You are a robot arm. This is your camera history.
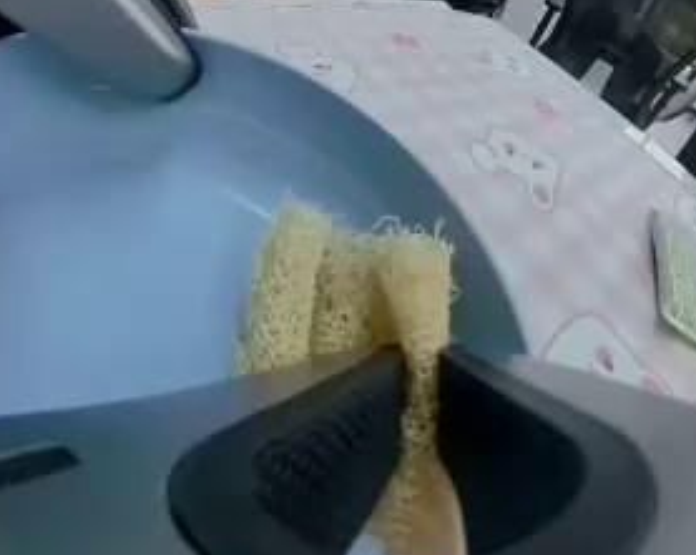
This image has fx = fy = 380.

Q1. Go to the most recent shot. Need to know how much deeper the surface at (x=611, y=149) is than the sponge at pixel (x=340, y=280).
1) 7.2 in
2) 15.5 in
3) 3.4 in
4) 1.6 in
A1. 1)

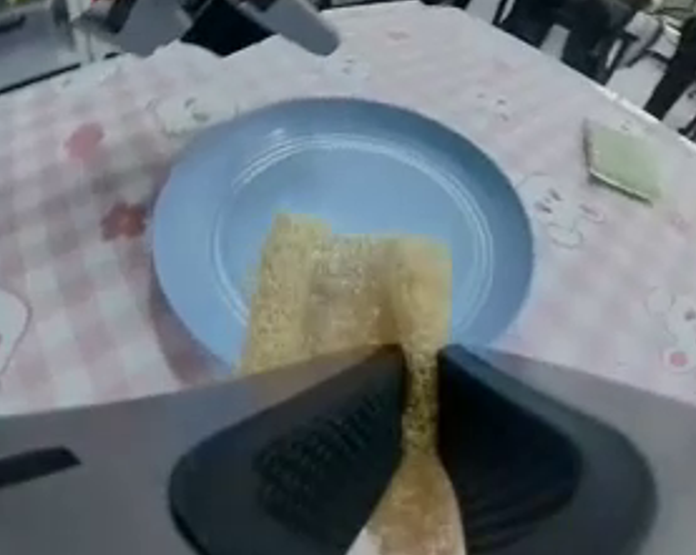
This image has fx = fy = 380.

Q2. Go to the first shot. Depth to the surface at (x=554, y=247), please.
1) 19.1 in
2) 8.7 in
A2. 2)

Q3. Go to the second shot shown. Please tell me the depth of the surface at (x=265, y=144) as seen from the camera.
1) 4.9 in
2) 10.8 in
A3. 2)

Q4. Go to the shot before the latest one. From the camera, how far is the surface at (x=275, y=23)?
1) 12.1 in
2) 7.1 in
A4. 1)

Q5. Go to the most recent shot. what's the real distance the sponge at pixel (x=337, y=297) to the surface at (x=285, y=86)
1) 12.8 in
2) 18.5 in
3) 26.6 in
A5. 1)

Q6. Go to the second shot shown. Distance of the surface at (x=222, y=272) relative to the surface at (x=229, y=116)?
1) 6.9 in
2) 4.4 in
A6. 1)

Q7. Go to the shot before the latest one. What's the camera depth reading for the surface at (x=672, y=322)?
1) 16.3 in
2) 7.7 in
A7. 2)

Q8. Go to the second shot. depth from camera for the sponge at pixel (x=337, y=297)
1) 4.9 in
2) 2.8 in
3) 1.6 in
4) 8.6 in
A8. 1)

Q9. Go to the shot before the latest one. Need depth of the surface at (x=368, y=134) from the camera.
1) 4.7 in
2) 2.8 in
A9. 1)

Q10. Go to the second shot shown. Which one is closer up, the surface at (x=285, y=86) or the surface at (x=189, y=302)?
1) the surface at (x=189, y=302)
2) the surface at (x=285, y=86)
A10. 1)

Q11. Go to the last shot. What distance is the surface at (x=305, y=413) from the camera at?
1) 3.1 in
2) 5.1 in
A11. 1)

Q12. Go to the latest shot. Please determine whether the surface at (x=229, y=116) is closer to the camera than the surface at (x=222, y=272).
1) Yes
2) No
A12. 2)

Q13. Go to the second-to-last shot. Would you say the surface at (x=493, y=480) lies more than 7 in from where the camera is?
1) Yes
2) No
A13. 2)

